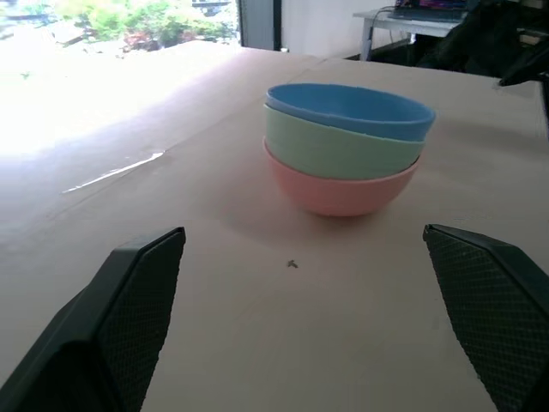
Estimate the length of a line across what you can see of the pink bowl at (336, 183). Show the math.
True size ≈ 10.0 cm
Endpoints: (273, 174), (400, 193)
Size in the image = √((400 - 273)² + (193 - 174)²) = 128 px
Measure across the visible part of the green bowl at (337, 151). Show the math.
True size ≈ 10.6 cm
Endpoints: (267, 135), (407, 168)
Size in the image = √((407 - 267)² + (168 - 135)²) = 144 px
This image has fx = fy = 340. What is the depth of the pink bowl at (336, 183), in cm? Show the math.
Distance = focal length × true size / size in the image = 340 × 10.0 / 128 = 26.6 cm
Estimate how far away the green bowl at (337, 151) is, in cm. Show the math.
Distance = focal length × true size / size in the image = 340 × 10.6 / 144 = 25.0 cm
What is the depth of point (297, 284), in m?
0.227
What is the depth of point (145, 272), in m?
0.073
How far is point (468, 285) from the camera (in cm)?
8.0
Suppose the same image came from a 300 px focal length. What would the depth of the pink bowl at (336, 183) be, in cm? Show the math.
Distance = focal length × true size / size in the image = 300 × 10.0 / 128 = 23.4 cm
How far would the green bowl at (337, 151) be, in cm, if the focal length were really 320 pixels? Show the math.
Distance = focal length × true size / size in the image = 320 × 10.6 / 144 = 23.6 cm
